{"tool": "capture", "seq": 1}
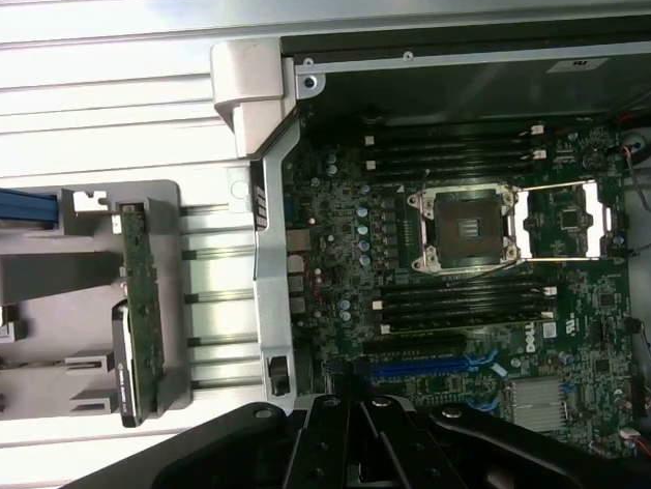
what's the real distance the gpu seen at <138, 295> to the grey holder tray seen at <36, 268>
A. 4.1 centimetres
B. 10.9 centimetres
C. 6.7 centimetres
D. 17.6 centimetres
C
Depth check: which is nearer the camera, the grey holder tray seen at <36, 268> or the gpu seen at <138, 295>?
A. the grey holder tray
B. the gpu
A
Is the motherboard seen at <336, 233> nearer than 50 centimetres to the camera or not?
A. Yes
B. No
A
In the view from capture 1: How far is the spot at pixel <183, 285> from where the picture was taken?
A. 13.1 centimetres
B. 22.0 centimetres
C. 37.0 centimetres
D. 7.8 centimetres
C
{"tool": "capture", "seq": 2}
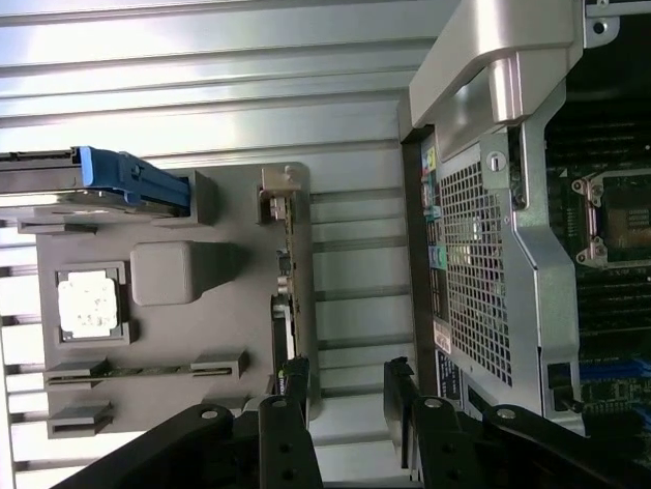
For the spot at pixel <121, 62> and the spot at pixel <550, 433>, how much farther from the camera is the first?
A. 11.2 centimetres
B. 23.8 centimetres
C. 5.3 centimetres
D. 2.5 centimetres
B
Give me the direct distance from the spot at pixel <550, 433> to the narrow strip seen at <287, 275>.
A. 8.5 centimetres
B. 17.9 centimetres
B
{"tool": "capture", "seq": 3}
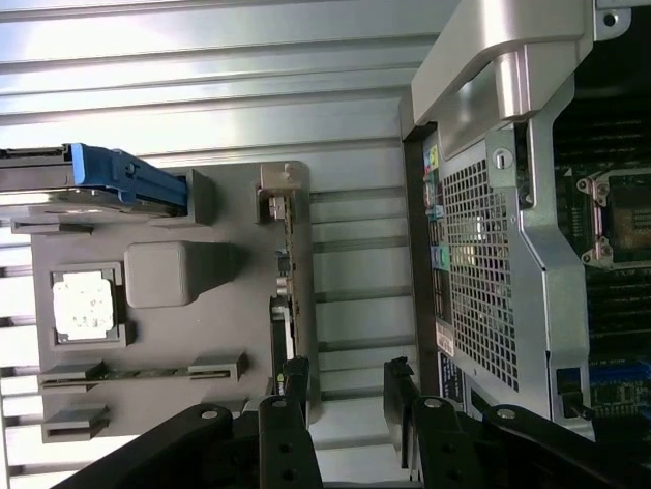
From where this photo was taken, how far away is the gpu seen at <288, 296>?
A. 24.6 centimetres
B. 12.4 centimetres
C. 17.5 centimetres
A
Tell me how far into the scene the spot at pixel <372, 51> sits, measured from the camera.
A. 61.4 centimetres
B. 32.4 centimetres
B
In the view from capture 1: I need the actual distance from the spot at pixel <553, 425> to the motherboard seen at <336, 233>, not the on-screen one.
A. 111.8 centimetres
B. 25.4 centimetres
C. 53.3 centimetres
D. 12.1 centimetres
B
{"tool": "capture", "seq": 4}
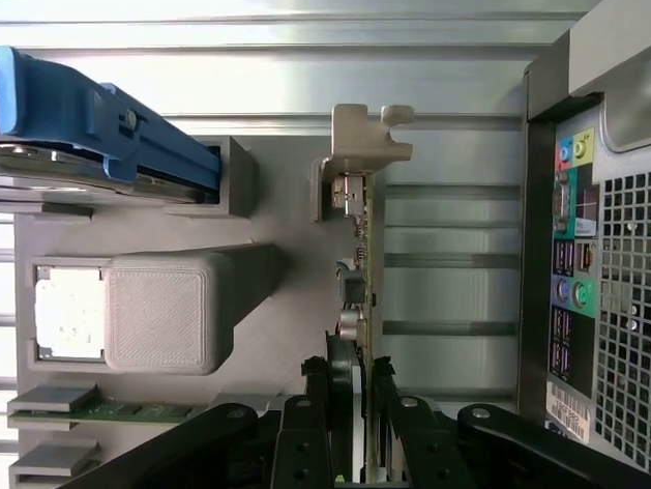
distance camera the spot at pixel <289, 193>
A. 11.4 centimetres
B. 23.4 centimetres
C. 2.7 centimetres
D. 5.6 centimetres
B
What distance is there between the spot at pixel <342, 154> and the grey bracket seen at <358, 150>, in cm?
0.6 centimetres
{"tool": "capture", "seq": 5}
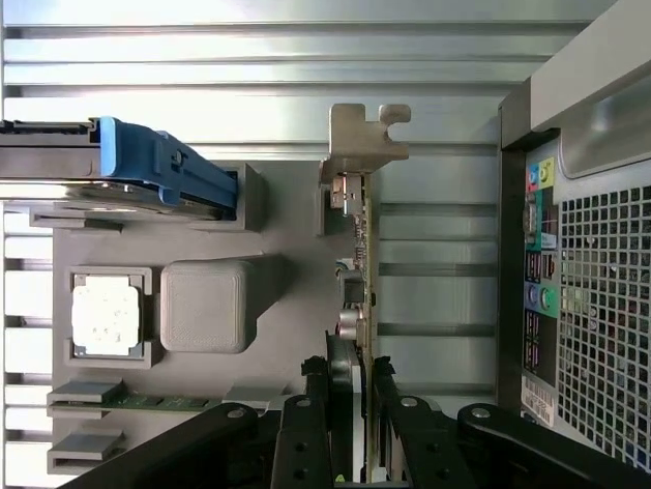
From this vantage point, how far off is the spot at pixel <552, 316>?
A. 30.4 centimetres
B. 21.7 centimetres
B
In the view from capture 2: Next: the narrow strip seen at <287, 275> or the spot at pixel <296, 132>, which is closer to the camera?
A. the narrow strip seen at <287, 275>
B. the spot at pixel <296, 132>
A
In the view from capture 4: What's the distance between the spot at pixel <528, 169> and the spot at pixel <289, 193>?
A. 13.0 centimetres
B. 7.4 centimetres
A
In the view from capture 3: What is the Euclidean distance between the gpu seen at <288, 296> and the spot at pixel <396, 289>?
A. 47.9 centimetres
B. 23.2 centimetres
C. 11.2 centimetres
C
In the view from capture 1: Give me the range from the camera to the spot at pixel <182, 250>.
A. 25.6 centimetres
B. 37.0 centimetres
B
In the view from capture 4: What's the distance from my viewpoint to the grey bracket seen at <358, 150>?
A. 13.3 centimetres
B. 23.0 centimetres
A
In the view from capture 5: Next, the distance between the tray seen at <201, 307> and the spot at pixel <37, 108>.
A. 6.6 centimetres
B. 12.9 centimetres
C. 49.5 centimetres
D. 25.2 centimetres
D
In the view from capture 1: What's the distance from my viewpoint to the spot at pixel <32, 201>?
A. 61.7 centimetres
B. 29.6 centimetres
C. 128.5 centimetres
B
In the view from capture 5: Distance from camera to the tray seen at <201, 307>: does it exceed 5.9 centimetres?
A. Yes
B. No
A
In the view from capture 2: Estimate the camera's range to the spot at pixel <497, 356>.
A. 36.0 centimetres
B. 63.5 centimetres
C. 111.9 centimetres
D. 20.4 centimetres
D
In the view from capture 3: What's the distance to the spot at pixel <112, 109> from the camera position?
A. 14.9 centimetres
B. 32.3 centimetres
B
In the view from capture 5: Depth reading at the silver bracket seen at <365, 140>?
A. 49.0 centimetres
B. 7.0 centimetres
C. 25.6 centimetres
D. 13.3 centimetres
D
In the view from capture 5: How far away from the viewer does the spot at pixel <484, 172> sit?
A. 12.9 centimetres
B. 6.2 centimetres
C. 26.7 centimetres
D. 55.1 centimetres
C
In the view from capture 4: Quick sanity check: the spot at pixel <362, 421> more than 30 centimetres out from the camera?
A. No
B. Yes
A
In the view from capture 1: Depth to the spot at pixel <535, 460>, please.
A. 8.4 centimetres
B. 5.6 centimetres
A
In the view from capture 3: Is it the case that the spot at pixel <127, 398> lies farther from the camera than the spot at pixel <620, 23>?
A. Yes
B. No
A
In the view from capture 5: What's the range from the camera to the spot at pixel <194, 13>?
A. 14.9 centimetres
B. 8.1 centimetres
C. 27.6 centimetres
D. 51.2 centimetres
C
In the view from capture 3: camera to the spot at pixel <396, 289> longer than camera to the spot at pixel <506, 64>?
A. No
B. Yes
B
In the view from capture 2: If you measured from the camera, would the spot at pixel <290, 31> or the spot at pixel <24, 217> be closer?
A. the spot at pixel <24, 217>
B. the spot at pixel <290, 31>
A
